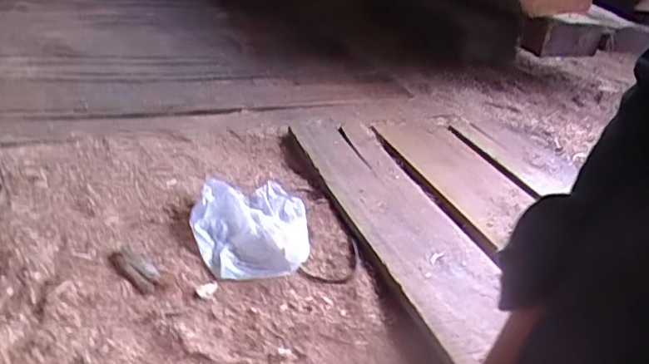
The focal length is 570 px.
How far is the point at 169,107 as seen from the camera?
1481 mm

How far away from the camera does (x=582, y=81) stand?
1.970 m

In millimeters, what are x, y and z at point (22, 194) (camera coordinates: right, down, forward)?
(-541, 23, 1019)

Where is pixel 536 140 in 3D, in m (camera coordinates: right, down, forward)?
(0.555, -0.108, 1.489)

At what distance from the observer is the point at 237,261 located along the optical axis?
881 millimetres

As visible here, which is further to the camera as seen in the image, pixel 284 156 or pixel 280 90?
pixel 280 90

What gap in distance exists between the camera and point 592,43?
1722 mm

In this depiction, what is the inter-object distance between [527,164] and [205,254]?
30.54 inches

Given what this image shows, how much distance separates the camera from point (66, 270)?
0.852 m

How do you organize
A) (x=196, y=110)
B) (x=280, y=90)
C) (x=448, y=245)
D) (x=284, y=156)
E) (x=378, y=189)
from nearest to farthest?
(x=448, y=245) < (x=378, y=189) < (x=284, y=156) < (x=196, y=110) < (x=280, y=90)

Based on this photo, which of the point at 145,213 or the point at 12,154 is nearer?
the point at 145,213

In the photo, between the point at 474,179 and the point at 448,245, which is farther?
the point at 474,179

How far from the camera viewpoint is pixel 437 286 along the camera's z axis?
0.851 meters

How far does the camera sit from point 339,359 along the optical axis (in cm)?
74.9

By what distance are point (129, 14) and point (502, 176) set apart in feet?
5.166

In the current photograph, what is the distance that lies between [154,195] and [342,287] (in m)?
0.422

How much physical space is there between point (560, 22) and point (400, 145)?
746mm

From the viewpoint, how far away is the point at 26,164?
1.111 metres

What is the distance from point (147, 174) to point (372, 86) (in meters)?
0.873

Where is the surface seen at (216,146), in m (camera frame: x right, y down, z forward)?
(-0.247, -0.081, 1.303)

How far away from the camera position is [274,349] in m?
0.756

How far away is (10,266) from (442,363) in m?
0.650

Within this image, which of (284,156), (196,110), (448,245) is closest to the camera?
(448,245)
